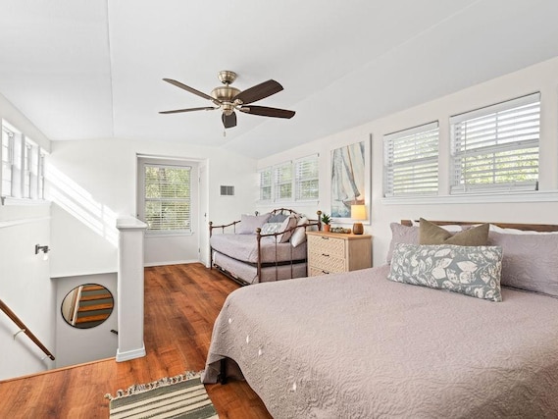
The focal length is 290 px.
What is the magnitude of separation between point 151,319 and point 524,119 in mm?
3800

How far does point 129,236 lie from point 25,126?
246 centimetres

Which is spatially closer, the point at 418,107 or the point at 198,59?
the point at 198,59

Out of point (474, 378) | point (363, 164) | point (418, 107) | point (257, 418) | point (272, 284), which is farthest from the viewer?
point (363, 164)

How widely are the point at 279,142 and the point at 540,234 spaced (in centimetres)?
377

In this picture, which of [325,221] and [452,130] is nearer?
[452,130]

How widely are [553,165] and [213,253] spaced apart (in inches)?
191

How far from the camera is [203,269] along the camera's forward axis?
18.4ft

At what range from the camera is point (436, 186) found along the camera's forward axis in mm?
3005

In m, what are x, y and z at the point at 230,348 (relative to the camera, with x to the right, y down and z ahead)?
(-0.29, 0.84, 1.75)

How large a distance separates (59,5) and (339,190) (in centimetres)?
338

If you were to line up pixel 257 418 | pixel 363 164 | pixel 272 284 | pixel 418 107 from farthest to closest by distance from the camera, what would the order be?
pixel 363 164 → pixel 418 107 → pixel 272 284 → pixel 257 418

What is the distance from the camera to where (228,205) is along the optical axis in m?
6.05

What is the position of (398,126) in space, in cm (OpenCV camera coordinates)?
(132, -93, 333)

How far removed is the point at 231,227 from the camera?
19.9ft

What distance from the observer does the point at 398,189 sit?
11.0ft

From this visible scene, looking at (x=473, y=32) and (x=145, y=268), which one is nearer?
(x=473, y=32)

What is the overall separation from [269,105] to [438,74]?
71.1 inches

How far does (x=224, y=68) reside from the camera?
2573mm

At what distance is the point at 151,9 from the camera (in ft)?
5.91

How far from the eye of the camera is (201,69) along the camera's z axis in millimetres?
2586

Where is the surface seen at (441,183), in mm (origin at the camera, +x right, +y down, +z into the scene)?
(1579, -247, 2933)

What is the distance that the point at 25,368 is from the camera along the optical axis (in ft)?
9.30
